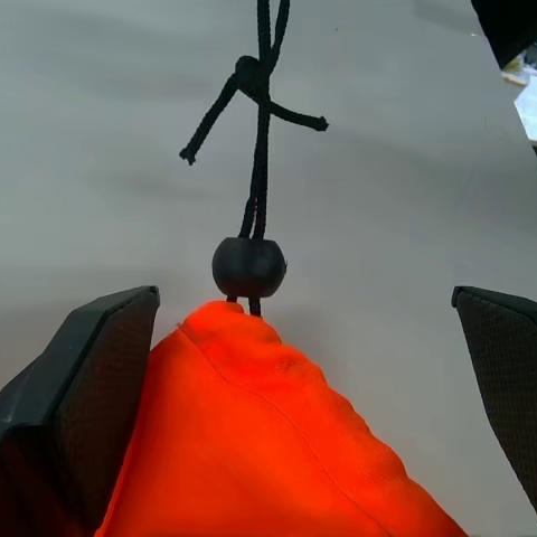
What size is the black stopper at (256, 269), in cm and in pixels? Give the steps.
Real size ≈ 1.8 cm
Endpoints: (211, 265), (286, 272)
Apparent size = sqrt((286 - 211)^2 + (272 - 265)^2) = 75 px
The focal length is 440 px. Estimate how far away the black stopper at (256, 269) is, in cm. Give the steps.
Depth = focal length * real size / apparent size = 440 * 1.8 / 75 = 10.6 cm
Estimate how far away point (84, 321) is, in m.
0.076
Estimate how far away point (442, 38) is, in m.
0.288
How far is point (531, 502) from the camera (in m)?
0.075
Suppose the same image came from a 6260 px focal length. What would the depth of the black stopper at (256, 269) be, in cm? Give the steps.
Depth = focal length * real size / apparent size = 6260 * 1.8 / 75 = 150.2 cm
